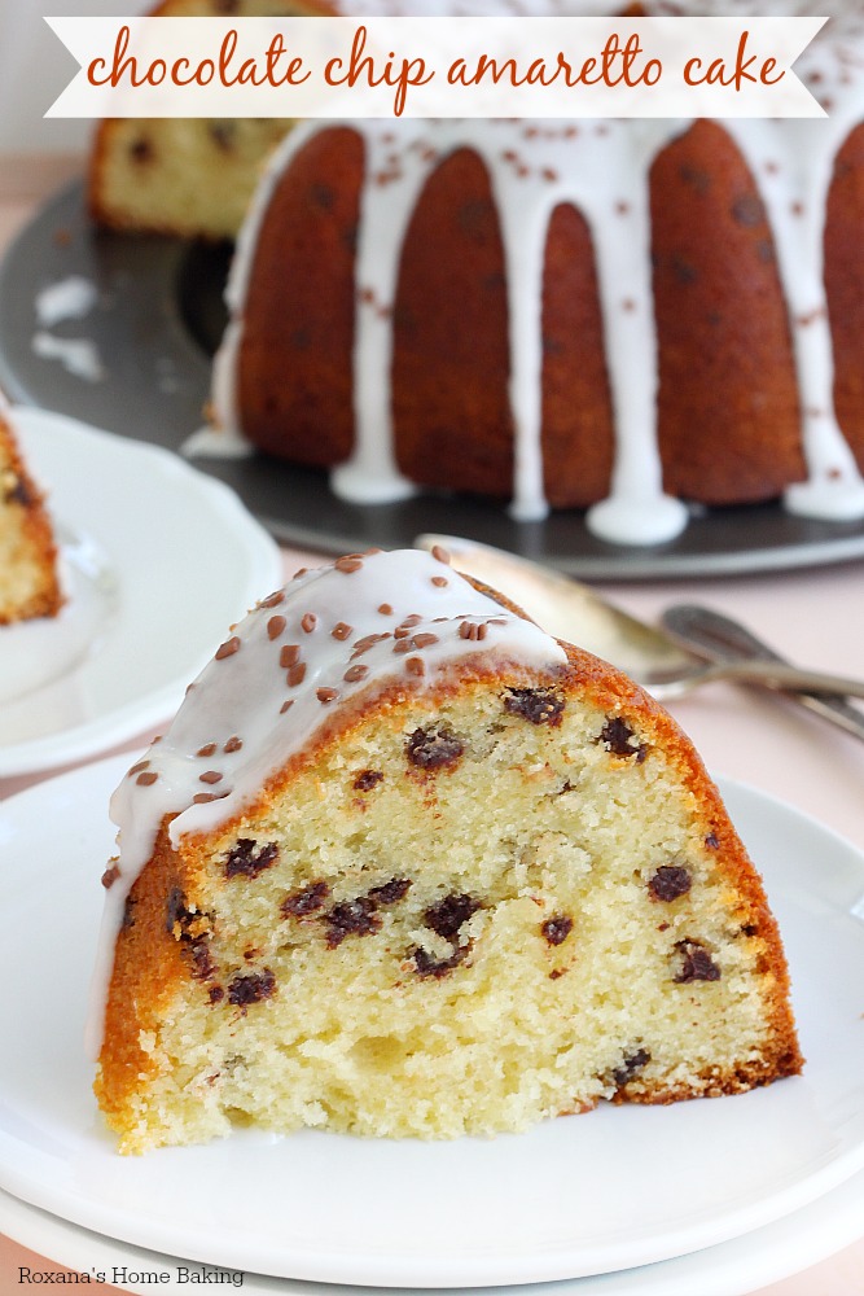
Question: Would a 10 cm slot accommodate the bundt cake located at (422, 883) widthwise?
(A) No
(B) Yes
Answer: (B) Yes

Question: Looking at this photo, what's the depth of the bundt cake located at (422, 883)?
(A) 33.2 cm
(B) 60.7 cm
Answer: (A) 33.2 cm

